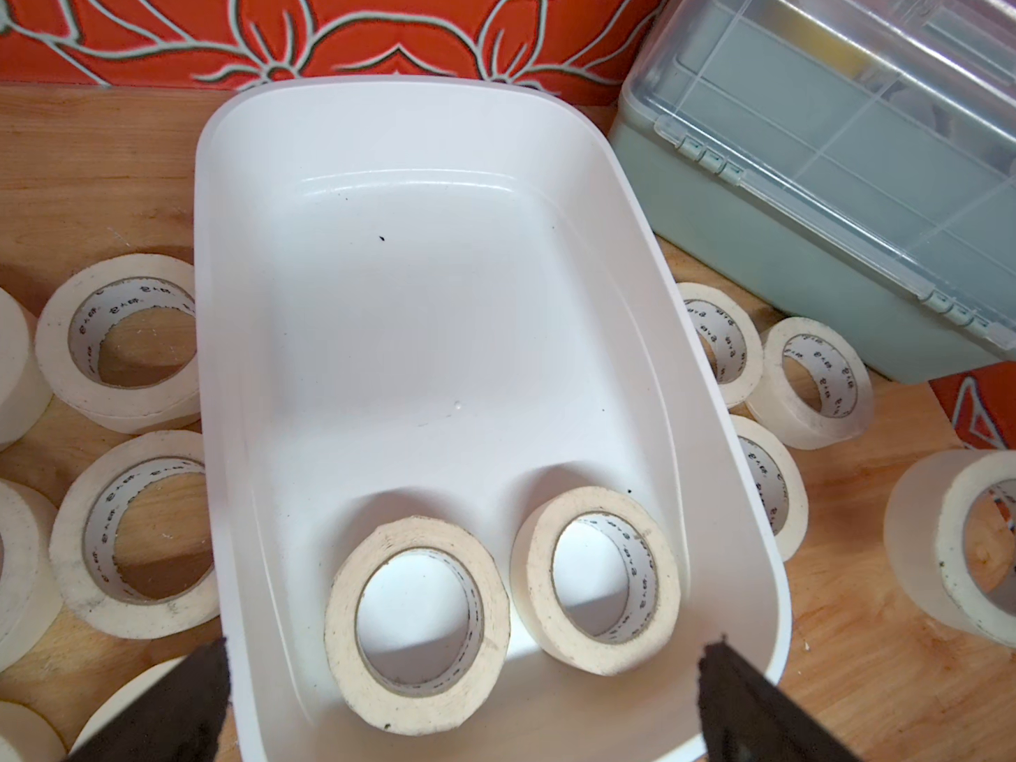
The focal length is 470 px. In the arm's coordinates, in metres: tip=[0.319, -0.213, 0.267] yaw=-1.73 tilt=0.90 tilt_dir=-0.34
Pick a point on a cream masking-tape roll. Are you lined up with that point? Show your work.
Cream masking-tape roll: at (415, 707)
Where the gripper would land if it went straight down: (374, 632)
Gap right in the image: about 0.023 m
Gap up in the image: about -0.037 m
Image right, in the arm's axes = (cos(yaw), sin(yaw)) = (cos(-1.73), sin(-1.73)) = (-0.159, -0.987)
Image up, in the arm's axes = (-sin(yaw), cos(yaw)) = (0.987, -0.159)
Move = gap right * image right + gap up * image up = 0.023 * (-0.159, -0.987) + (-0.037) * (0.987, -0.159) = (-0.040, -0.017) m
New position = tip + move = (0.319, -0.213) + (-0.040, -0.017) = (0.279, -0.230) m
Distance to move = sqrt((-0.040)^2 + (-0.017)^2) = 0.043 m
Lined up (within 0.02 m)? 0.043 >= 0.02, so no
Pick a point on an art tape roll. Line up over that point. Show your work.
Art tape roll: at (130, 283)
Where the gripper would land if it went straight down: (374, 632)
Gap right in the image: about -0.187 m
Gap up in the image: about 0.212 m
Image right, in the arm's axes = (cos(yaw), sin(yaw)) = (cos(-1.73), sin(-1.73)) = (-0.159, -0.987)
Image up, in the arm's axes = (-sin(yaw), cos(yaw)) = (0.987, -0.159)
Move = gap right * image right + gap up * image up = -0.187 * (-0.159, -0.987) + 0.212 * (0.987, -0.159) = (0.239, 0.151) m
New position = tip + move = (0.319, -0.213) + (0.239, 0.151) = (0.558, -0.062) m
Distance to move = sqrt(0.239^2 + 0.151^2) = 0.283 m
Lined up before the move (within 0.02 m)? 0.283 >= 0.02, so no
